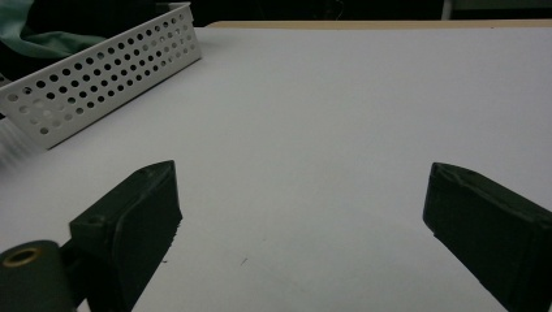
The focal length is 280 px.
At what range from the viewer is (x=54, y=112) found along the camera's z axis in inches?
13.01

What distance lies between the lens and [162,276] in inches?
7.14

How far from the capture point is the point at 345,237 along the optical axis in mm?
176

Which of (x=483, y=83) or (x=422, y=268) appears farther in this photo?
(x=483, y=83)

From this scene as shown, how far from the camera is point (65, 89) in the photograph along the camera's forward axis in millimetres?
339

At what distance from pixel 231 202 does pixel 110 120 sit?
9.86 inches

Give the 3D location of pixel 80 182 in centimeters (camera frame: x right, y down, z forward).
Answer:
(-19.3, 2.7, 27.7)

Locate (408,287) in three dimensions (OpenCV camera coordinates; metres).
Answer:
(0.069, 0.069, 0.147)

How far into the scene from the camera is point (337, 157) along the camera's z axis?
0.230 metres

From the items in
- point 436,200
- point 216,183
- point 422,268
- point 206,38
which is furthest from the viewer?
point 206,38

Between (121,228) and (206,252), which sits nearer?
(121,228)

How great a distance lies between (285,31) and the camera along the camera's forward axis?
48.8cm

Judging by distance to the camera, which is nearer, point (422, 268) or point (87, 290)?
point (87, 290)

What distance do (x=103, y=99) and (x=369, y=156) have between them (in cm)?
34.3

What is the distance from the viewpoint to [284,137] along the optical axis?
0.870 ft

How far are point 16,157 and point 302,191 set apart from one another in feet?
1.189

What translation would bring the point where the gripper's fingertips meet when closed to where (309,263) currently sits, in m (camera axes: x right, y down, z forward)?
(0.011, 0.058, 0.056)

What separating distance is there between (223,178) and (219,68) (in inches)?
9.56

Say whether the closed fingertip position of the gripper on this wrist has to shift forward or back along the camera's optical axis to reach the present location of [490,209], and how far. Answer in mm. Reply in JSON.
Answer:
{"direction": "back", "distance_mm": 41}

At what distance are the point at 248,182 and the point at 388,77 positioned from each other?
0.196m

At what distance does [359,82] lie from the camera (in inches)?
12.26

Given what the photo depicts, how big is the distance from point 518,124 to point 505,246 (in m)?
0.204

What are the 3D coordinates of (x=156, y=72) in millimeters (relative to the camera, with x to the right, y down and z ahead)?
(-173, -122, 410)

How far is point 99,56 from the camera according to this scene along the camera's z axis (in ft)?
1.170

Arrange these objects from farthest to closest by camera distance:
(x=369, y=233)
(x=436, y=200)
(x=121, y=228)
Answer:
(x=369, y=233)
(x=436, y=200)
(x=121, y=228)

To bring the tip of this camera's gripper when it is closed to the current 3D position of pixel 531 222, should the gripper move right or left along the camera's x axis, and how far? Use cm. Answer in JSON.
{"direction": "right", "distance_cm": 4.7}

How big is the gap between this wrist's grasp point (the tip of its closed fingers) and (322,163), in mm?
120
